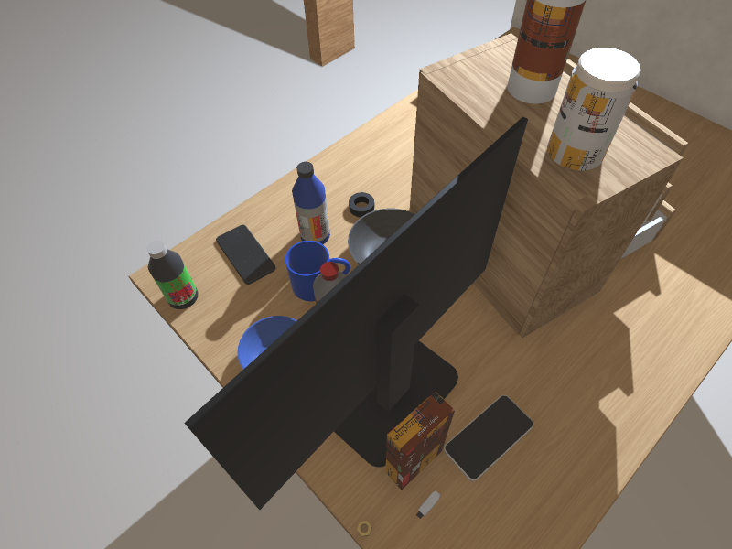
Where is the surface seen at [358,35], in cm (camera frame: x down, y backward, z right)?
(-140.6, -313.6, -4.6)

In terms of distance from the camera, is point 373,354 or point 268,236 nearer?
point 373,354

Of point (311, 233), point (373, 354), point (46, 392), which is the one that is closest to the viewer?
point (373, 354)

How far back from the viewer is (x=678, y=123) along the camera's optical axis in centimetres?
129.3

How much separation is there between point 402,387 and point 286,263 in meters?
0.306

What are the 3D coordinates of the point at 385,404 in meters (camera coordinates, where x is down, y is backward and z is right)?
(0.213, -0.870, 0.032)

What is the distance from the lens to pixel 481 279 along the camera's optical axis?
999 millimetres

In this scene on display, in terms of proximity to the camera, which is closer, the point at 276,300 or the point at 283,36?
the point at 276,300

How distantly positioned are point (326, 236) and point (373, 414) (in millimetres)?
386

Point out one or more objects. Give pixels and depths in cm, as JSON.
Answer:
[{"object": "plug", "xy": [428, 504], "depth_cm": 80.2}, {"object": "phone", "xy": [245, 254], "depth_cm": 107.9}]

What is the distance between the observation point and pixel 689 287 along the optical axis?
3.357 ft

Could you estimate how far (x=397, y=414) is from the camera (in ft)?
2.890

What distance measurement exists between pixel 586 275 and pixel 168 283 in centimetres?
72.2

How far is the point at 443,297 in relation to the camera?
854mm

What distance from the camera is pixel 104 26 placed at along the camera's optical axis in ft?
10.629

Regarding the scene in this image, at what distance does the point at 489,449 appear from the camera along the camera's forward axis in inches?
33.33

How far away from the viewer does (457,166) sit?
2.947 ft

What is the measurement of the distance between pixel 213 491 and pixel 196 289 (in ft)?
3.089
